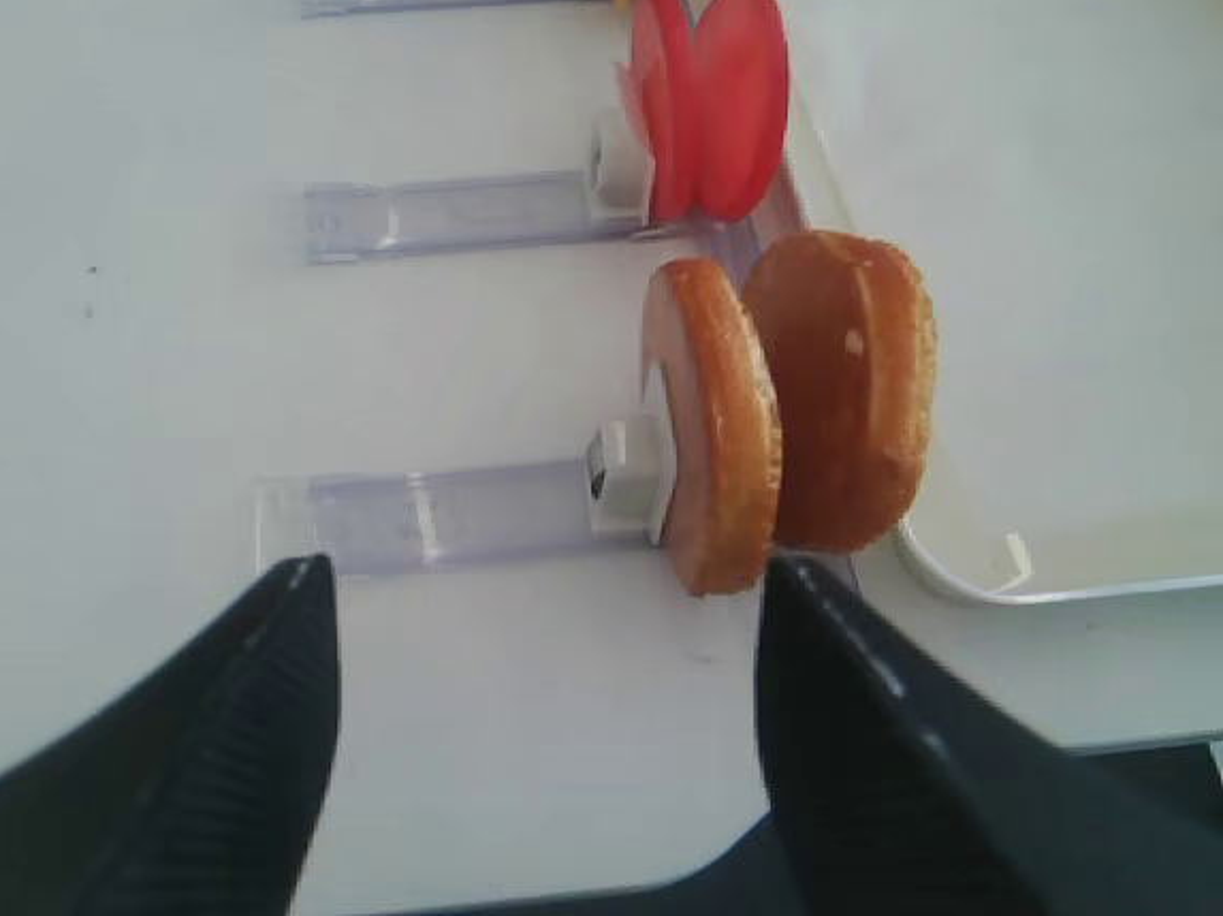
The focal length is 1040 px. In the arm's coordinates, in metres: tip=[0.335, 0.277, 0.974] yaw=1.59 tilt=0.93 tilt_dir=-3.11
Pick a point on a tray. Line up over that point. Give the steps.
Tray: pixel (1006, 56)
Where the gripper would land: (553, 840)
Gap right in the image ≈ 0.200 m
Gap up in the image ≈ 0.311 m
Image right, in the arm's axes = (cos(yaw), sin(yaw)) = (cos(1.59), sin(1.59)) = (-0.019, 1.000)
Image up, in the arm's axes = (-sin(yaw), cos(yaw)) = (-1.000, -0.019)
Move = gap right × image right + gap up × image up = 0.200 × (-0.019, 1.000) + 0.311 × (-1.000, -0.019) = (-0.315, 0.194) m
Target = tip + move = (0.335, 0.277) + (-0.315, 0.194) = (0.020, 0.471) m
Length of the move = √((-0.315)² + 0.194²) = 0.370 m
Lined up to begin with (within 0.02 m)? 0.370 ≥ 0.02, so no
